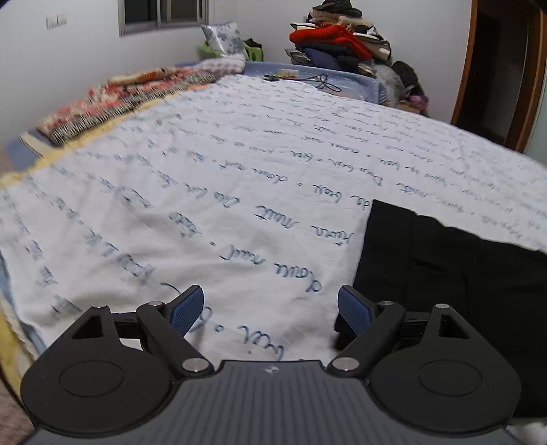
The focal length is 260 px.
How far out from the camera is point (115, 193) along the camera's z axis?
269mm

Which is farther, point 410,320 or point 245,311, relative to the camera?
point 245,311

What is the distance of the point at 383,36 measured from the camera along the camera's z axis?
1924mm

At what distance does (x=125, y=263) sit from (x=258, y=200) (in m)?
0.151

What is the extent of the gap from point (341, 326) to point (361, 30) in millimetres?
2550

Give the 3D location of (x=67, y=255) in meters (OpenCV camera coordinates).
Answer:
(-0.197, 0.026, 0.189)

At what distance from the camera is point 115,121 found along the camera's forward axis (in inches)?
22.67

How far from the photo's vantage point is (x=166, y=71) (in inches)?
44.63

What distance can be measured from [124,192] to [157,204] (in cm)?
4.7

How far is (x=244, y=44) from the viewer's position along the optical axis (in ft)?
7.481

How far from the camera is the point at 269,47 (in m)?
2.480

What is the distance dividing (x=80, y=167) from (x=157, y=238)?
285 millimetres

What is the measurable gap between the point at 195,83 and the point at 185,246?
1.084m

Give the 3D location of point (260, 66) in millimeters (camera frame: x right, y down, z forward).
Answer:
(-71, -960, 1312)

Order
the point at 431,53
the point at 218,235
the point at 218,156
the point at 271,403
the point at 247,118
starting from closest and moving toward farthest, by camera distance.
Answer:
the point at 271,403 → the point at 218,235 → the point at 218,156 → the point at 247,118 → the point at 431,53

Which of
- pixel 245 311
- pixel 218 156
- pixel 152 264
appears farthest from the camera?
pixel 218 156

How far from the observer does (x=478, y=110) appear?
79.41 inches

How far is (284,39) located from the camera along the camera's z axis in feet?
7.754

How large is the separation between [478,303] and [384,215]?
0.131 m

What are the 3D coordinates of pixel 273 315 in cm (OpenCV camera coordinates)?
(0.1, 6.0, 17.2)

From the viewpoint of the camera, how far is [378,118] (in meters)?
0.554

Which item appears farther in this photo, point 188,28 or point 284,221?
point 188,28

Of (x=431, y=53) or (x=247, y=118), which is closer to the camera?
(x=247, y=118)
